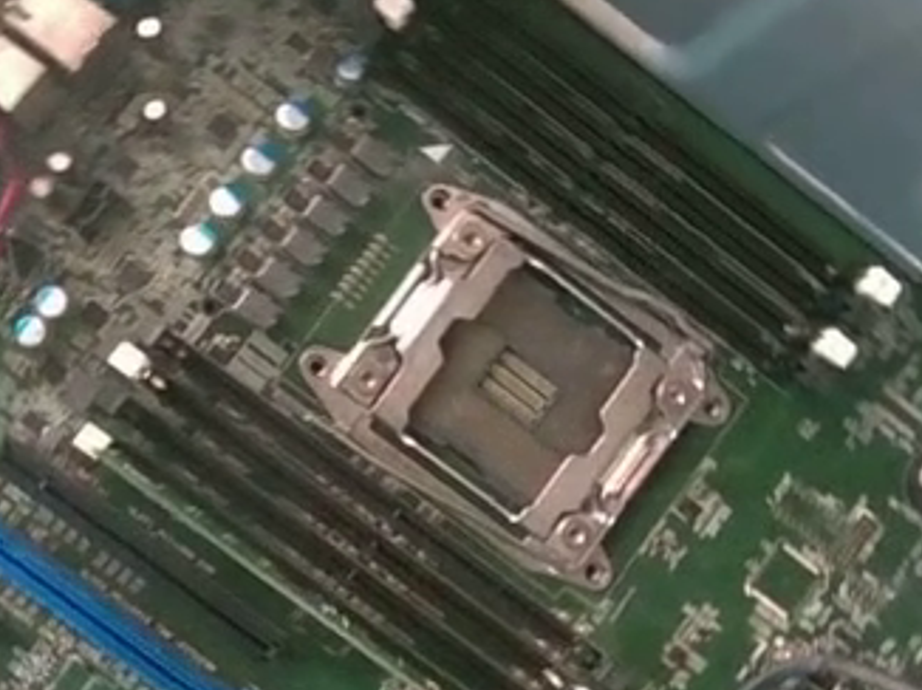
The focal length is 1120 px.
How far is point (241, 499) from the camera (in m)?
0.300
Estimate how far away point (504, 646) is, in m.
0.302
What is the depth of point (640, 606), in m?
0.310
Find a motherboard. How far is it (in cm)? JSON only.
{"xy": [400, 391], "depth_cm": 29.8}
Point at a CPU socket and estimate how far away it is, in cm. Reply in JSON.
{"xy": [518, 386], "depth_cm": 30.8}
